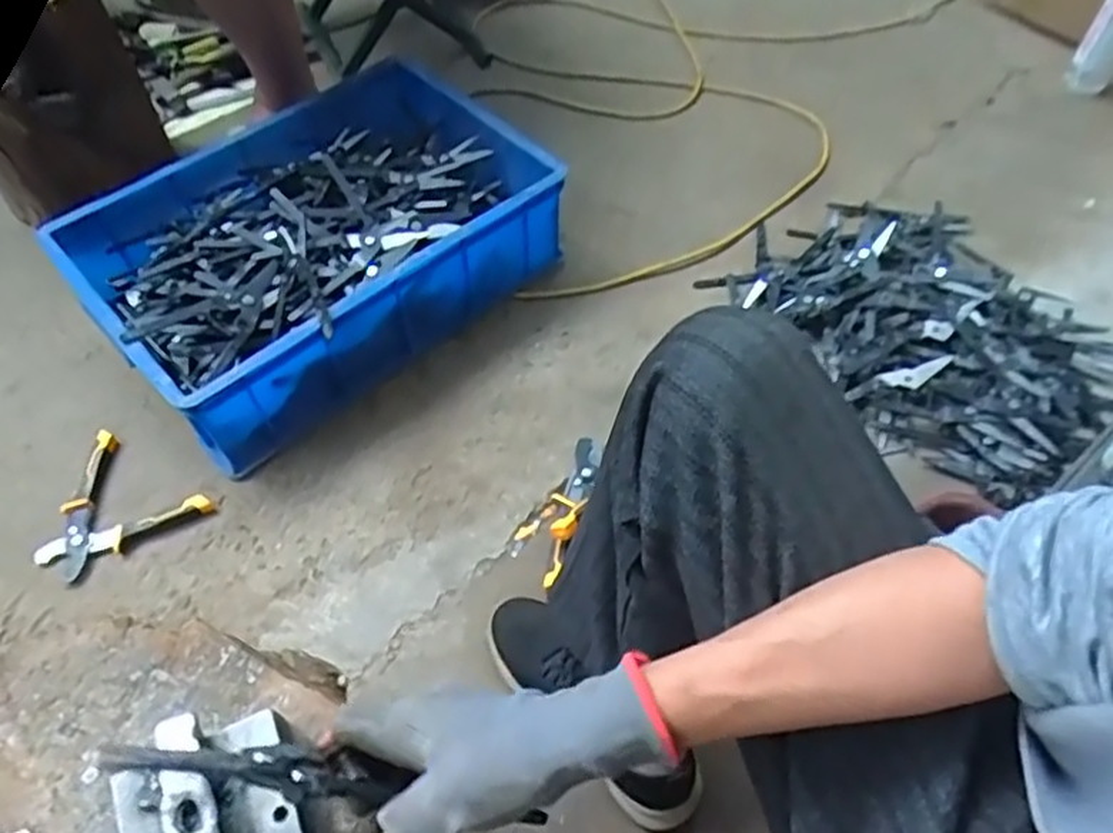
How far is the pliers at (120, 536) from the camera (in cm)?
84.9
